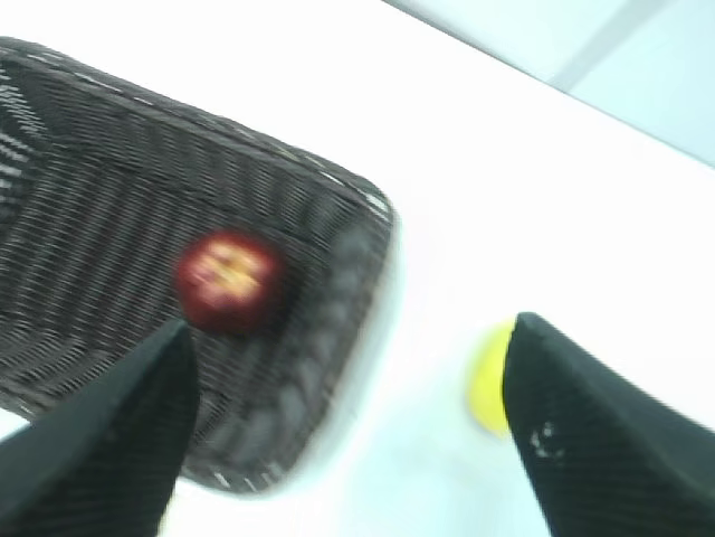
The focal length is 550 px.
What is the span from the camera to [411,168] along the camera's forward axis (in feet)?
1.381

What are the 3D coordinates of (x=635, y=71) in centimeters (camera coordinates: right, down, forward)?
(20.1, -12.9, 40.3)

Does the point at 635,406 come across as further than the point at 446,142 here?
No

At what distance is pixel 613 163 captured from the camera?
0.430 meters

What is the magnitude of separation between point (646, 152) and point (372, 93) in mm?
219

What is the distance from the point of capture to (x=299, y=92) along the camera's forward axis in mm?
427

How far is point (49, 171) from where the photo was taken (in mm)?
408

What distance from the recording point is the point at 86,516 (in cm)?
7.2

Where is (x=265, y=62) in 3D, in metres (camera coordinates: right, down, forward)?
(-0.074, -0.145, 0.430)

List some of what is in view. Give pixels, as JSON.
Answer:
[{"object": "basket", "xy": [335, 337]}]

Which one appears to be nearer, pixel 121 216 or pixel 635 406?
pixel 635 406

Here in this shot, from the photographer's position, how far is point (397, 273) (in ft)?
1.349

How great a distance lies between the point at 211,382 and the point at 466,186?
0.775 ft

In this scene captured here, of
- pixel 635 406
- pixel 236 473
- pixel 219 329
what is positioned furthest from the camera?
pixel 219 329

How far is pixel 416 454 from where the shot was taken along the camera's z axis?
0.398 meters

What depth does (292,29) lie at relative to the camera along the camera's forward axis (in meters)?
0.435

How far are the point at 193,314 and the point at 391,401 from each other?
0.504ft

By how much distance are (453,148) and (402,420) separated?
0.208 meters
